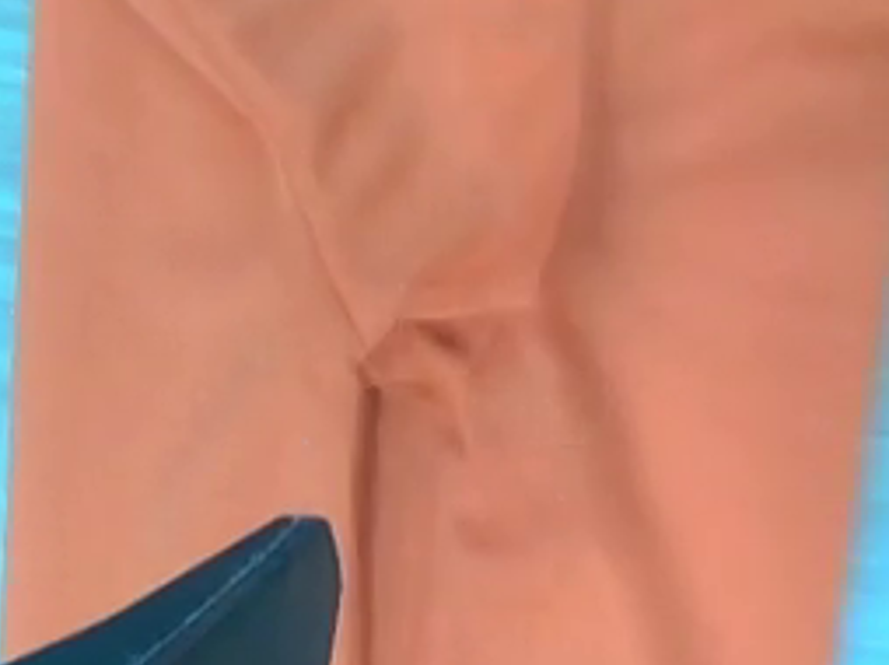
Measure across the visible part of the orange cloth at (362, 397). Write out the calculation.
Real span ~ 22.5 cm
Edge pixels: (16, 380), (862, 423)
Span in the image = sqrt((862 - 16)**2 + (423 - 380)**2) = 847 px
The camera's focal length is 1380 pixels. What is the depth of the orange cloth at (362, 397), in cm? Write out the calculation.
Distance = focal length * real span / span in the image = 1380 * 22.5 / 847 = 36.7 cm
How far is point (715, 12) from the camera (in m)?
0.34
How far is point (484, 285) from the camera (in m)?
0.34
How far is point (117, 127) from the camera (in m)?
0.36
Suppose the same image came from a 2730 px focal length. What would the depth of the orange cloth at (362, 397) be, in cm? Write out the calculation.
Distance = focal length * real span / span in the image = 2730 * 22.5 / 847 = 72.5 cm
